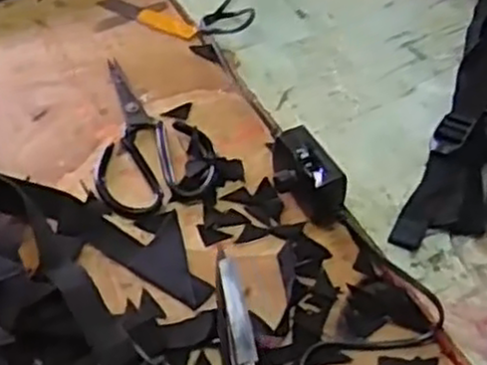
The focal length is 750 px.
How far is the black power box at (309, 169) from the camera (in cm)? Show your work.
Opposite edges: (274, 138), (341, 216)
Real size ≈ 8.2 cm
Size in pixels = √((341 - 274)² + (216 - 138)²) = 103 px
Distance = focal length × real size / size in pixels = 750 × 8.2 / 103 = 59.7 cm
